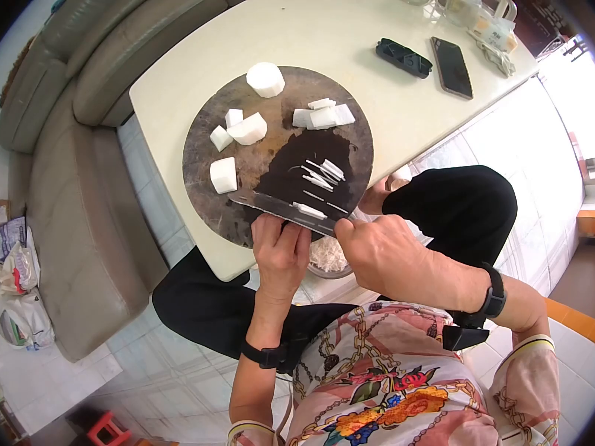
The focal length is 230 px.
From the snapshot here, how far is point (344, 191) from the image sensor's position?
32.0 centimetres

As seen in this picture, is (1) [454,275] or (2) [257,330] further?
(2) [257,330]

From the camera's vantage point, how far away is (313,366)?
0.334m

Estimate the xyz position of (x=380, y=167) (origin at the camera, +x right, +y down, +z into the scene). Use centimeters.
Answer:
(13.8, -9.3, 35.5)

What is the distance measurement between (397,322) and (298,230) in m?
0.220

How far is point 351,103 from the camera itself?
1.033ft

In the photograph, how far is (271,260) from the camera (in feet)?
0.894

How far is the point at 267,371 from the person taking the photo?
0.298 metres

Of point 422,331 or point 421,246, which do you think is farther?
point 422,331

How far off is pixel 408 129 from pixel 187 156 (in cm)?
38.1

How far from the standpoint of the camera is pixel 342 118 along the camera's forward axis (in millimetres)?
311

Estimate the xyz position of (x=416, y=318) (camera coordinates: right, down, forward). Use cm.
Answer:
(20.0, 15.7, 32.2)

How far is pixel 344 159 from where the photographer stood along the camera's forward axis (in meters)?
0.319

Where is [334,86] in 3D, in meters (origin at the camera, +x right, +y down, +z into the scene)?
(0.060, -0.218, 0.316)

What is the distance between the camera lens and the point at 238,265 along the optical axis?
0.383 metres

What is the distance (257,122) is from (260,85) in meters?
0.064

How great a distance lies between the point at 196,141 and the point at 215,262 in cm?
21.7

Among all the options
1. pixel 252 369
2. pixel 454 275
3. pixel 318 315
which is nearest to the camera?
pixel 454 275

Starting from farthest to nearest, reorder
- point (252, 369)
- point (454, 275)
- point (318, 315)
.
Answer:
point (318, 315), point (252, 369), point (454, 275)

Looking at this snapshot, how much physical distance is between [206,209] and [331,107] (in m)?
0.250

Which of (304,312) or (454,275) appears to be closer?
(454,275)

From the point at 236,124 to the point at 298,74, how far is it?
137mm

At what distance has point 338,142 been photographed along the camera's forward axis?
0.319 meters
